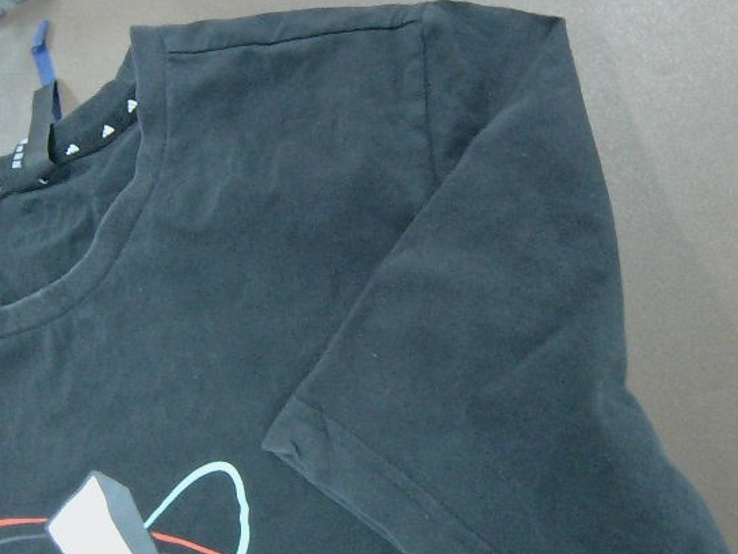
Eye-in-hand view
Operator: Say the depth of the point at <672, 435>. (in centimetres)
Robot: around 20.6 cm
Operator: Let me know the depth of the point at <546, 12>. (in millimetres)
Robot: around 236 mm
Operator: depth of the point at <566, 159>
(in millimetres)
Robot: around 215 mm
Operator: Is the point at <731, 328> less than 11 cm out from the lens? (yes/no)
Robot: no
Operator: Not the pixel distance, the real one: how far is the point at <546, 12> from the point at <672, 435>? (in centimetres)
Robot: around 15.8 cm
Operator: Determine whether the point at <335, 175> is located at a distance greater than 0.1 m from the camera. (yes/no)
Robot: yes
